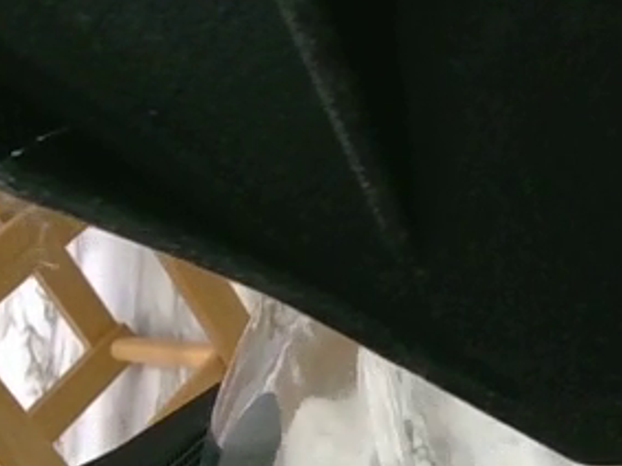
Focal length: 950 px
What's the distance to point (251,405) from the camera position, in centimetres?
Close to 12.7 centimetres.
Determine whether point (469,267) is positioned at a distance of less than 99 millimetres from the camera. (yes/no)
Yes.
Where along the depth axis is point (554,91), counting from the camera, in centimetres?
6.0 centimetres or so.
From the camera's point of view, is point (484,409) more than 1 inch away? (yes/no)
Yes.
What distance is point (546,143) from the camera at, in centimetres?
Roughly 6.3 centimetres from the viewpoint.
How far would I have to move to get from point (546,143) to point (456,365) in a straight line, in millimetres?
Roughly 25 millimetres.
